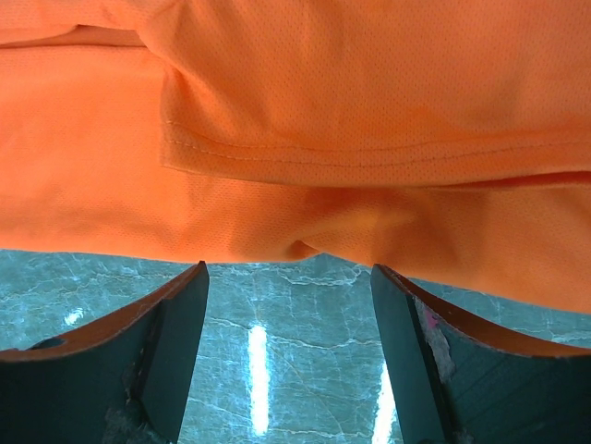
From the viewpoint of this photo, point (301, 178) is 122 millimetres away.
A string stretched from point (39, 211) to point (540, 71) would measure 233 millimetres.
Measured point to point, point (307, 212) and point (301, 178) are 27 millimetres apart.
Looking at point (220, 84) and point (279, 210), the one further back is point (279, 210).
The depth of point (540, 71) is 110 millimetres.
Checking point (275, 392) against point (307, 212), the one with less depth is point (307, 212).
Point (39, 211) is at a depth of 194 millimetres.
